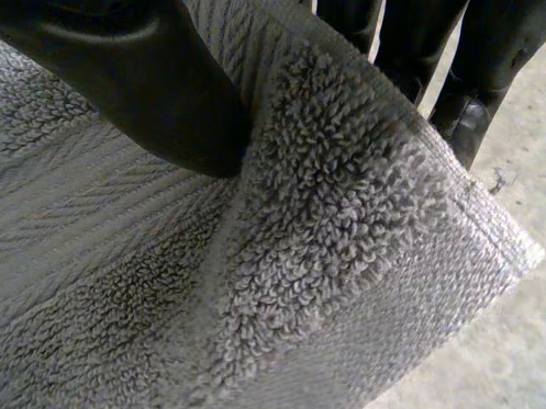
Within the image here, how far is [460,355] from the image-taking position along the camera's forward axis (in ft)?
1.94

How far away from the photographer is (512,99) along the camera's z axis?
0.53 meters

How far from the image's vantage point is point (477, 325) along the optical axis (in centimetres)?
57.8

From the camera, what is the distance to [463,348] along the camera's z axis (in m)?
0.59

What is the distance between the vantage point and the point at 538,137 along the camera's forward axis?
52.3 centimetres

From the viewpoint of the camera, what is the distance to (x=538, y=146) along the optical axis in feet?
1.72

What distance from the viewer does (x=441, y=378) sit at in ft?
1.99

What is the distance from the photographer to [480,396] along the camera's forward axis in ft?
1.93

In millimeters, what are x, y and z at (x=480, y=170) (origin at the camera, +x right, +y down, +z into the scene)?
(272, -44, 556)

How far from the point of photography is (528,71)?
521mm
